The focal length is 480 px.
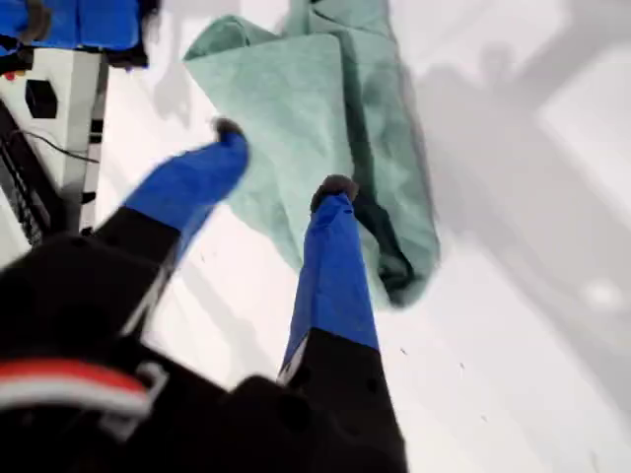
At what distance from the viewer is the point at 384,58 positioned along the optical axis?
241 mm

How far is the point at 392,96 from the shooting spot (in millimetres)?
242

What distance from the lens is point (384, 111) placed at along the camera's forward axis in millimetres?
246

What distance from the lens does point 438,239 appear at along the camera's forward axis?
0.250m

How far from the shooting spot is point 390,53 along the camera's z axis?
0.786 ft
